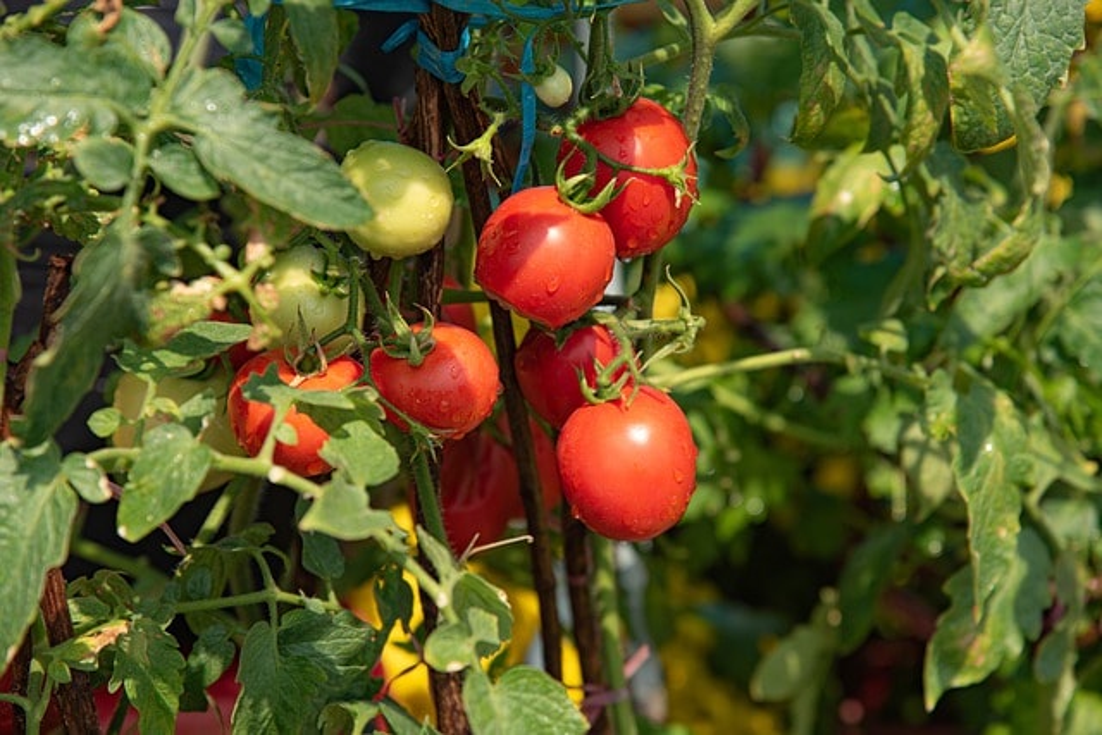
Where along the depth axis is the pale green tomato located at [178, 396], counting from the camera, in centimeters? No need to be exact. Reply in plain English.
The pale green tomato located at [178, 396] appears at a camera distance of 88cm.
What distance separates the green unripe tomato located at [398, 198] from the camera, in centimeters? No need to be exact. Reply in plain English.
From the lens, the green unripe tomato located at [398, 198] is about 80cm away.
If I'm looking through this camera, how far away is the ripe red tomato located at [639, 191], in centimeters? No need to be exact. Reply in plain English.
From where the picture was taken, the ripe red tomato located at [639, 191] is about 84cm away.
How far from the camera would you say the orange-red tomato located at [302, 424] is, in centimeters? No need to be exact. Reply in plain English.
The camera sees the orange-red tomato located at [302, 424] at a depth of 78cm.
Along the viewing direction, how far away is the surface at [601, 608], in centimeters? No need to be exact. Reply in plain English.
The surface at [601, 608] sits 104cm from the camera.
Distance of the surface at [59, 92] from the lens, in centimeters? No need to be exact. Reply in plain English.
Relative to the camera, the surface at [59, 92] sits at a depth of 71cm.
